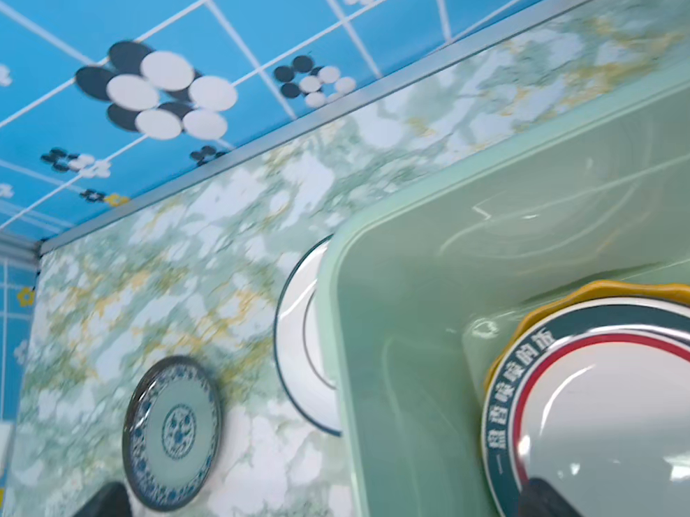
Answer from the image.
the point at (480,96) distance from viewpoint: 17.6 inches
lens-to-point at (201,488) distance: 19.4 inches
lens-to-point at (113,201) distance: 28.7 inches
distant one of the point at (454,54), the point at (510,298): The point at (454,54)
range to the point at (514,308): 14.9 inches
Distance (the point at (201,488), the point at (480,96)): 18.4 inches
